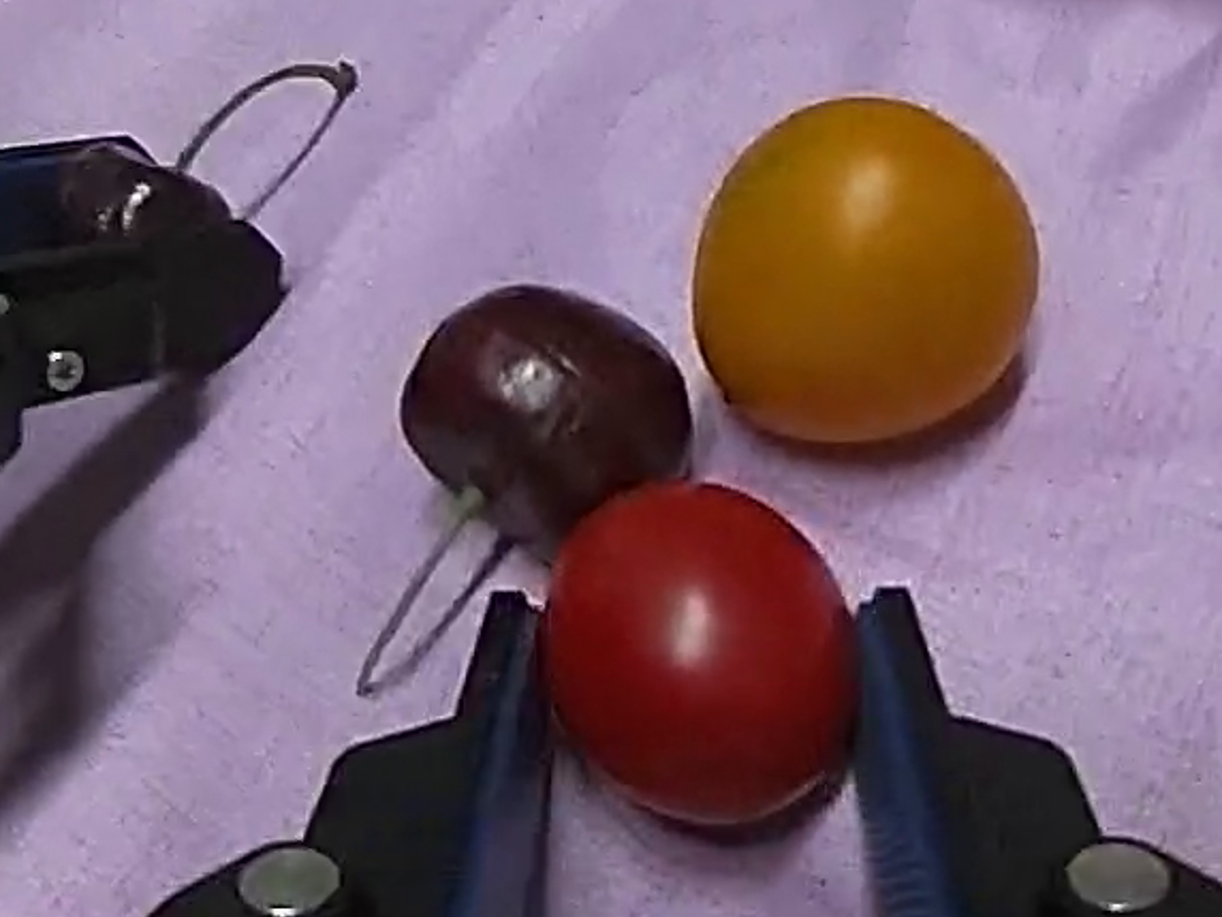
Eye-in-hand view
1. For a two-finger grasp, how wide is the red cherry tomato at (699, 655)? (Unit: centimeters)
roughly 2.8 centimeters
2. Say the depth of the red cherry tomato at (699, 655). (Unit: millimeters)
Maybe 109 millimeters.
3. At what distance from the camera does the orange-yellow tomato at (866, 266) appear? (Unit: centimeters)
13.0 centimeters from the camera.
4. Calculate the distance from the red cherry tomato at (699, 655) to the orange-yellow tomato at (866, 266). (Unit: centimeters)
4.3 centimeters or so.
